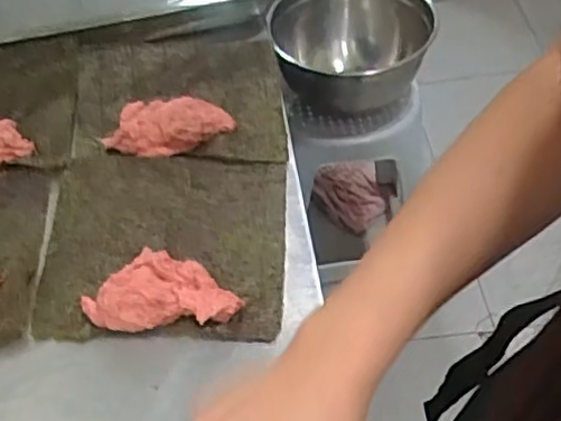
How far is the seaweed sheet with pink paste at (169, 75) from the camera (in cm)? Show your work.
Edge pixels: (78, 91), (282, 102)
Actual span ~ 20.6 cm
Span in the image = sqrt((282 - 78)**2 + (102 - 91)**2) = 204 px
Focal length ~ 700 px
Depth = focal length * actual span / span in the image = 700 * 20.6 / 204 = 70.7 cm
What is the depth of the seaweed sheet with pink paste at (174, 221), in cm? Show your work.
Edge pixels: (48, 246), (285, 246)
Actual span ~ 19.7 cm
Span in the image = 285 - 48 = 237 px
Depth = focal length * actual span / span in the image = 700 * 19.7 / 237 = 58.2 cm
